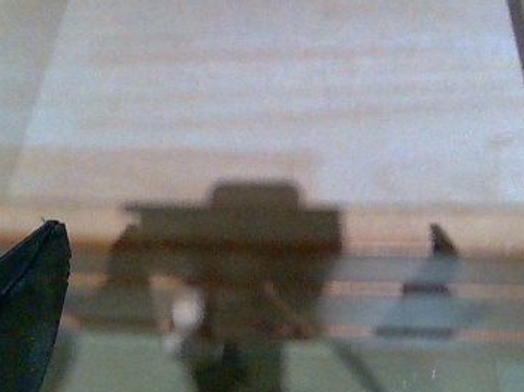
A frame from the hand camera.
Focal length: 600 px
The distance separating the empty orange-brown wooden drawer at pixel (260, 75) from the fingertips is twenty-five centimetres.
